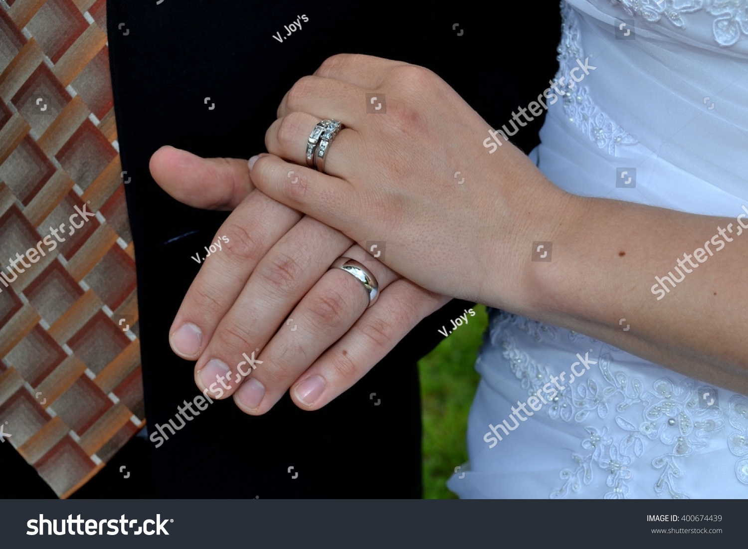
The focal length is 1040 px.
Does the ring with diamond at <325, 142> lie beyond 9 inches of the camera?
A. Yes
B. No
A.

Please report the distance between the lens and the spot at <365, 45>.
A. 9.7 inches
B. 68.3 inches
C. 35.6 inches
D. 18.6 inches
D.

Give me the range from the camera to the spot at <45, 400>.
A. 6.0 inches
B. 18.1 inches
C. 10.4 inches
B.

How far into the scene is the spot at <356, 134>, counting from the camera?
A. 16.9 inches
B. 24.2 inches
A.

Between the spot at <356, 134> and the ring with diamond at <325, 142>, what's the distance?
0.5 inches.

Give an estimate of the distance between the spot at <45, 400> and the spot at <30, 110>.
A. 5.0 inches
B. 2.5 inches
A.

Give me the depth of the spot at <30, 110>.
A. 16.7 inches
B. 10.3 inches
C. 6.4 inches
A.

